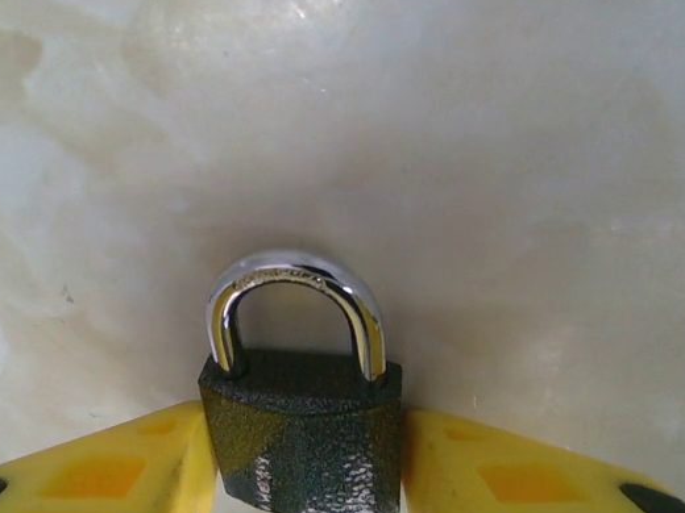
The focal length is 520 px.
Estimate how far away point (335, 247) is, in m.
0.076
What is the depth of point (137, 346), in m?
0.094
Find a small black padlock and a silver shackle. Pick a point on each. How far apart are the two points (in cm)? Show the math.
Small black padlock: at (303, 424), depth ≈ 7.9 cm
Silver shackle: at (273, 266), depth ≈ 7.4 cm
Difference across the image ≈ 2.5 cm
Depth difference = 7.9 − 7.4 = 0.5 cm
Distance = √(difference across the image² + depth difference²) = √(2.5² + 0.5²) = 2.5 cm
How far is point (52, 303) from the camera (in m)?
0.093
